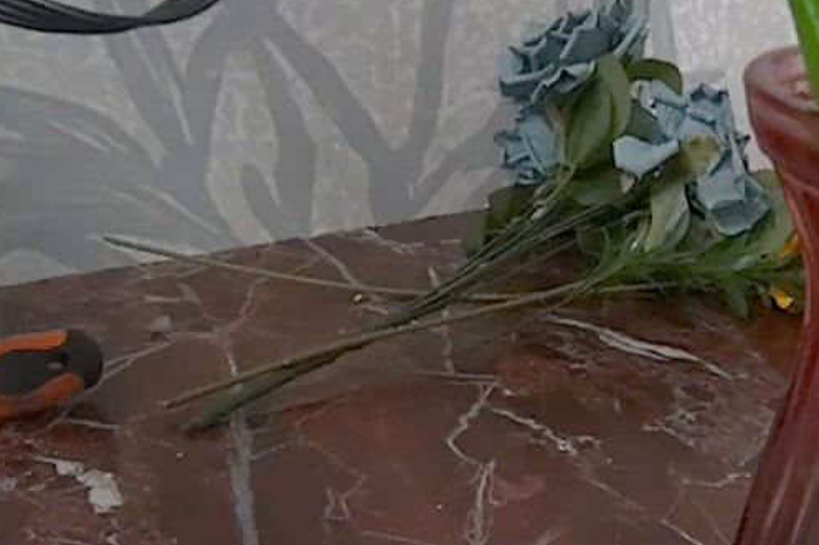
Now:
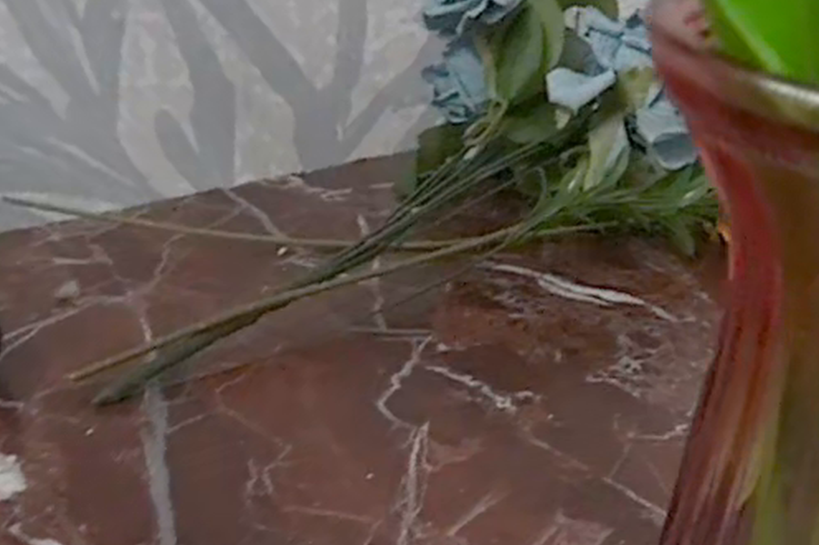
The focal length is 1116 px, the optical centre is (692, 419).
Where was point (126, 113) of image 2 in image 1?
[215, 165]
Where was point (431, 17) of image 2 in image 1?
[507, 85]
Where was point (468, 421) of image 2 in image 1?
[531, 461]
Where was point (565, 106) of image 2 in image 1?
[630, 172]
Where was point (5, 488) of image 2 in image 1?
[103, 502]
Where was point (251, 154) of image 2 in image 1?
[328, 208]
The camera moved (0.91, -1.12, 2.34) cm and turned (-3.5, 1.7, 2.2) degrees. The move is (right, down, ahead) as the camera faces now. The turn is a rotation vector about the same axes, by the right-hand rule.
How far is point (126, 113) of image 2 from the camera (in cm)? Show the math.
Match in image 1: (215, 165)
Lens distortion: small, but non-square pixels can throw off triangulation
Estimated depth ≈ 70.1 cm
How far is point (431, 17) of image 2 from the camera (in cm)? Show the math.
Match in image 1: (507, 85)
Lens distortion: small, but non-square pixels can throw off triangulation
Estimated depth ≈ 63.8 cm
